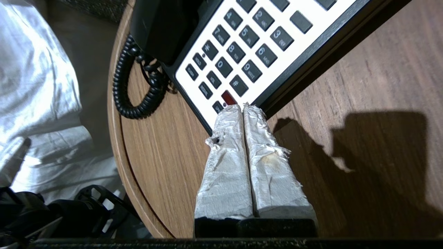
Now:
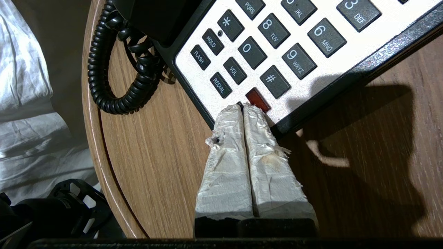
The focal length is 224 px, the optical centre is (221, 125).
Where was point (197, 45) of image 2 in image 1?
[189, 64]
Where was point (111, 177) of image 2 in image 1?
[129, 170]
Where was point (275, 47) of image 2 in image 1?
[237, 63]
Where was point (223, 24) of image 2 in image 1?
[205, 49]
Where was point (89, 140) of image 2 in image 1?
[112, 141]
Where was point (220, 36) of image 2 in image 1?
[203, 57]
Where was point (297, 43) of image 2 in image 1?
[250, 59]
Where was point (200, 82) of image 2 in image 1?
[193, 90]
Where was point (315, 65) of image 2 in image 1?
[261, 73]
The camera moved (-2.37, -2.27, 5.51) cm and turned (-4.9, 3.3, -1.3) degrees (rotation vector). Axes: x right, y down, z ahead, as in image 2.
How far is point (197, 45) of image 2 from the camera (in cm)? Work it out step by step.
In image 1: (189, 64)
Lens distortion: small
With the camera's turn undone = (189, 64) rotated by (4.9, -3.3, 1.3) degrees = (176, 41)
Parallax in x = 176 - 197 = -21 px
Pixels from centre = 176 - 221 = -45 px
Depth = (focal length × move right - pixels from centre × move ahead) / parallax = (224 × (-2.37) - (-45) × 5.51) / (-21) = (-530.88 - (-247.95)) / (-21) = -282.93 / (-21) = 13.5 cm
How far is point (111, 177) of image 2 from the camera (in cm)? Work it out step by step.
In image 1: (129, 170)
Lens distortion: small
With the camera's turn undone = (129, 170) rotated by (4.9, -3.3, 1.3) degrees = (114, 149)
Parallax in y = 149 - 177 = -28 px
Pixels from centre = 149 - 125 = 24 px
Depth = (focal length × move down - pixels from centre × move ahead) / parallax = (224 × (-2.27) - 24 × 5.51) / (-28) = (-508.48 - 132.24) / (-28) = -640.72 / (-28) = 22.9 cm
